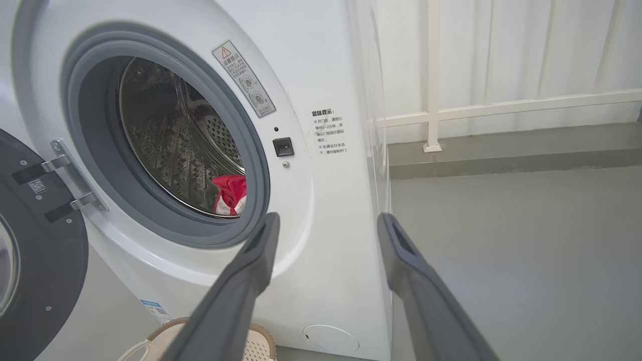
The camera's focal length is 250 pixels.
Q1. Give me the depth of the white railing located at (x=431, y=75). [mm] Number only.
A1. 827

